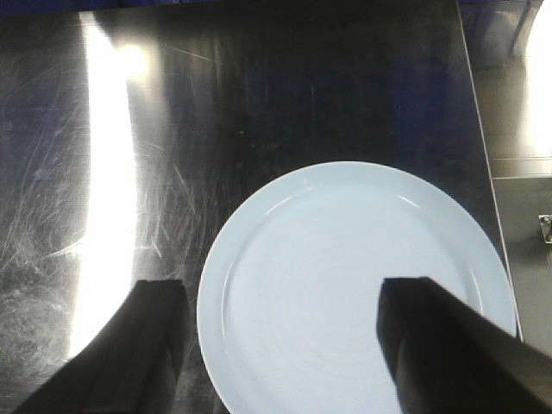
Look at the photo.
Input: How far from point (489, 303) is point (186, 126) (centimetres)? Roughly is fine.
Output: 25
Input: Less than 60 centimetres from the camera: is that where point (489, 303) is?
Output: Yes
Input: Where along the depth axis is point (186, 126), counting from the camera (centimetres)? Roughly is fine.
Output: 36
